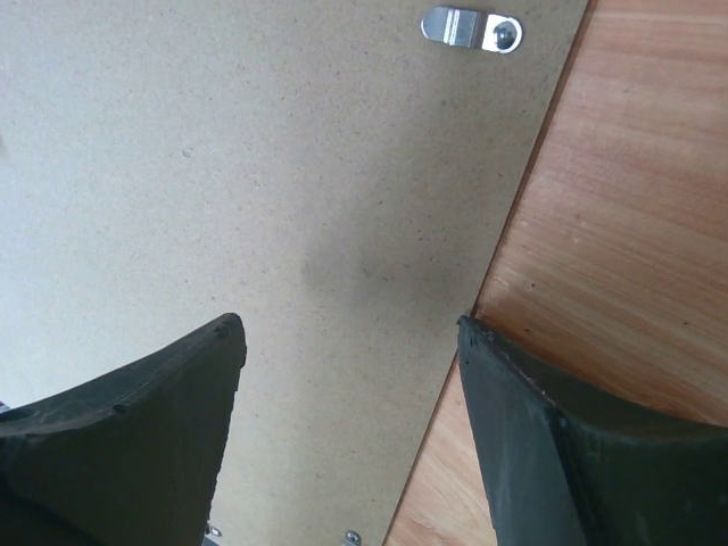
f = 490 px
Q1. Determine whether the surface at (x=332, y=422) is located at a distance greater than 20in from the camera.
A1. no

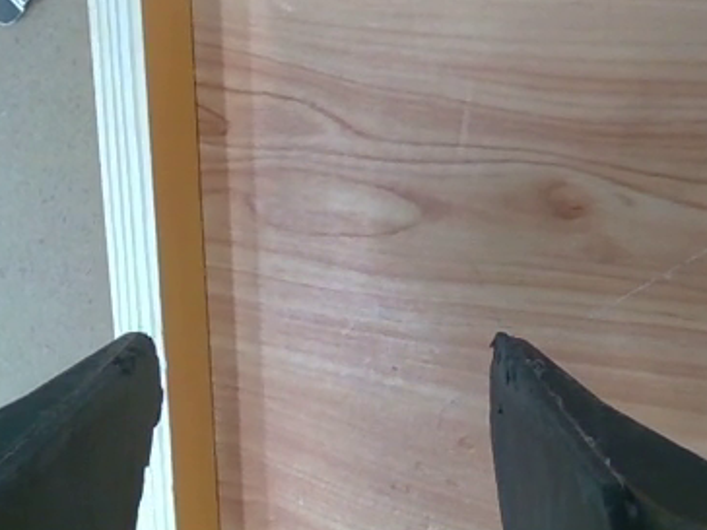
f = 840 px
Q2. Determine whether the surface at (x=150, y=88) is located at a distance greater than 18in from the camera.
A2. no

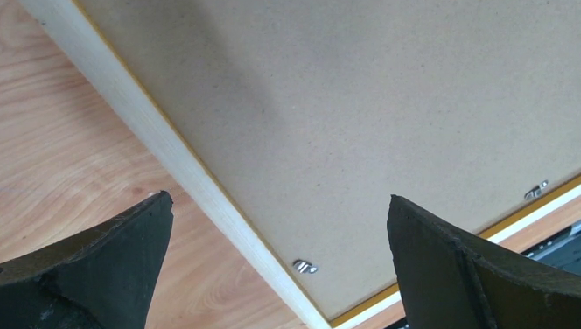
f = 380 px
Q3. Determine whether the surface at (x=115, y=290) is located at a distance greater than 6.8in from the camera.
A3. no

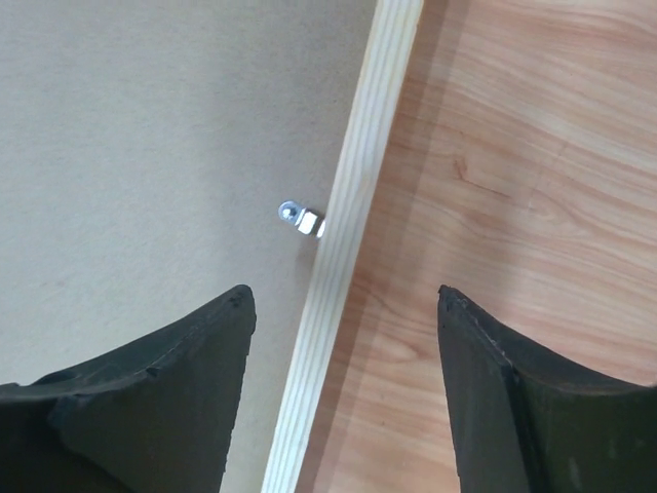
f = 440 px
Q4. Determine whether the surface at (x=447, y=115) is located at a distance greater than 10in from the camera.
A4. no

